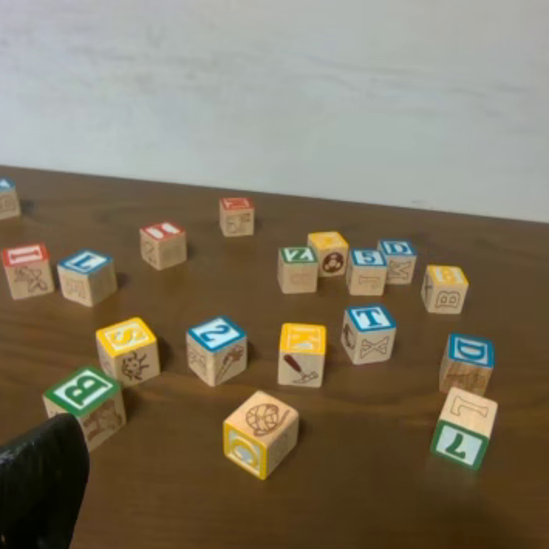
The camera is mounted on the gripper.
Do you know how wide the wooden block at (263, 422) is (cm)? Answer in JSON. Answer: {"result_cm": 3.7}
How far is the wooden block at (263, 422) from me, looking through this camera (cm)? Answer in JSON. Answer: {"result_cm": 27.2}
